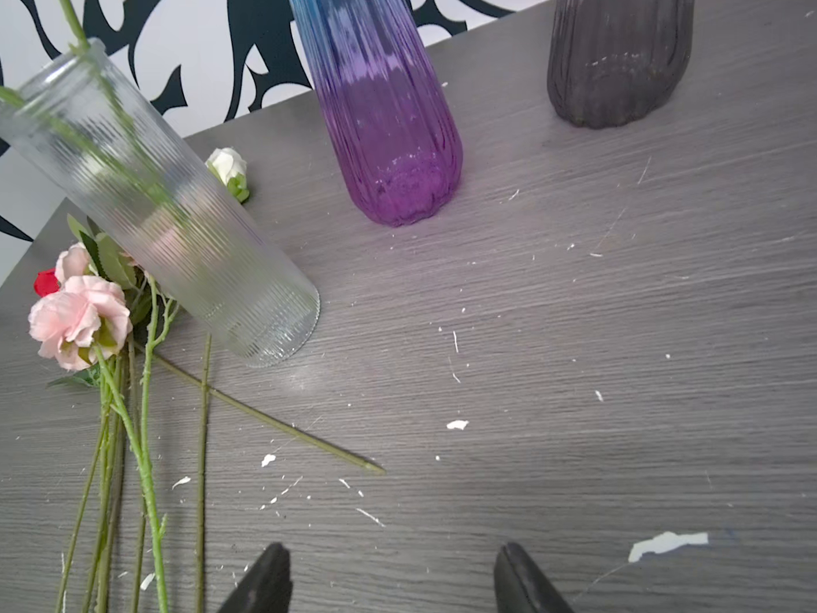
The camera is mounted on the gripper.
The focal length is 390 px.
The green stem at <202, 464> appears at a camera distance of 29 centimetres.
Depth aside, aligning with the dark vase at <622, 37> needs a move of 16 centimetres to the right and 14 centimetres up.
The lateral move that lines the hand up with the green stem at <202, 464> is 14 centimetres to the left.
